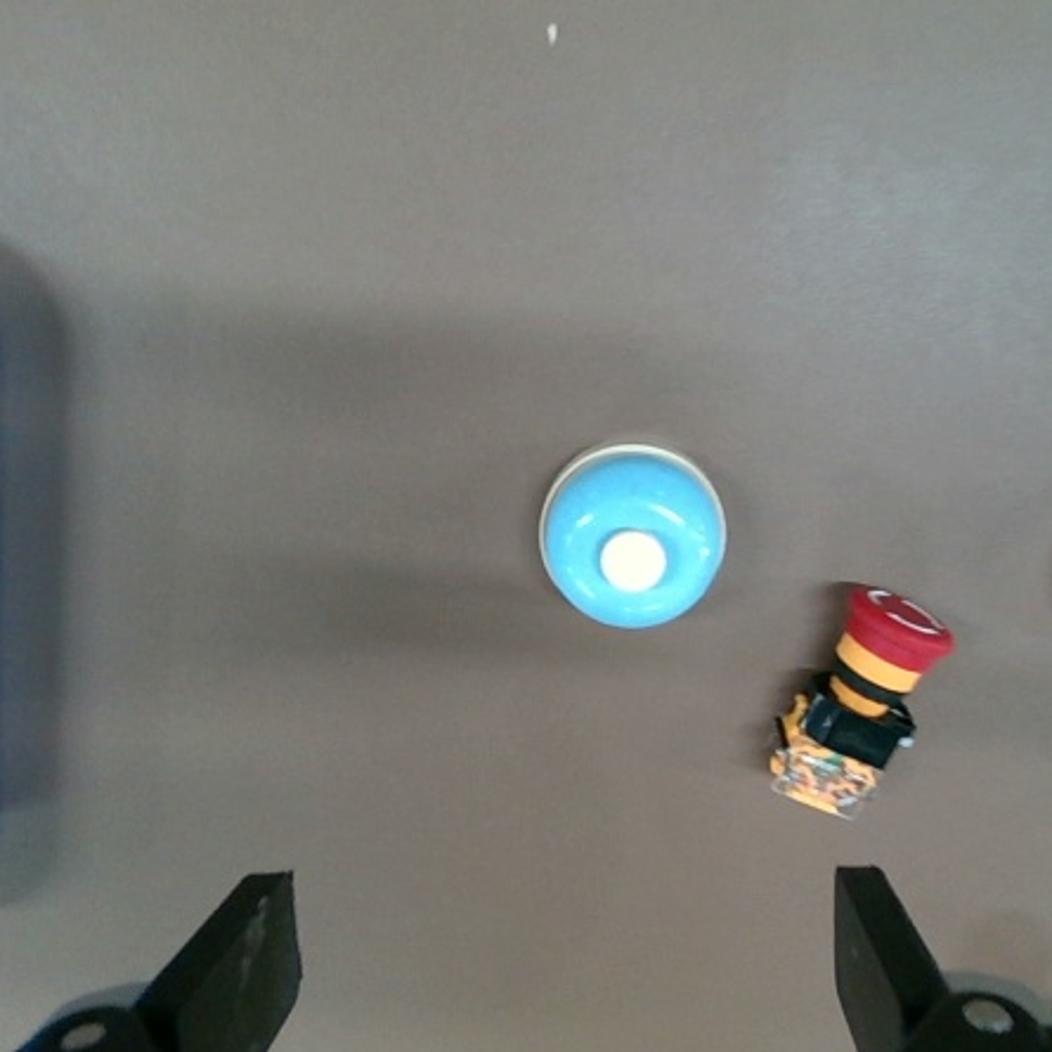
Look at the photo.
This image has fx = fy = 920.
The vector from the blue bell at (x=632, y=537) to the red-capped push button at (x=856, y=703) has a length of 4 inches.
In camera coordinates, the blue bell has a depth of 11 inches.
